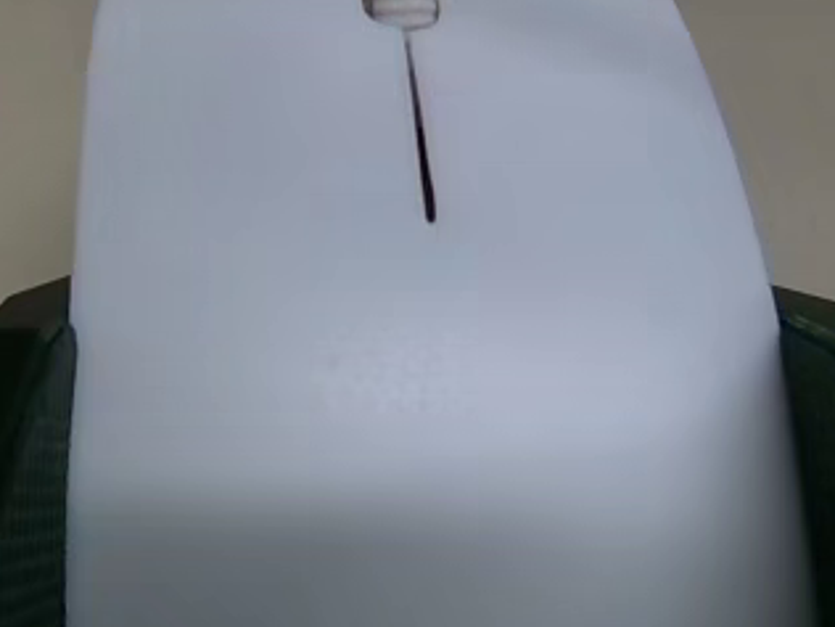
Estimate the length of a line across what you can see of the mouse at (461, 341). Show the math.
Actual span ≈ 5.3 cm
Edge pixels: (77, 341), (775, 341)
Span in the image = 775 − 77 = 698 px
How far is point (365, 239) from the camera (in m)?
0.080
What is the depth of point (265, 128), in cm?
8.6
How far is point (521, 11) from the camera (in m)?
0.093
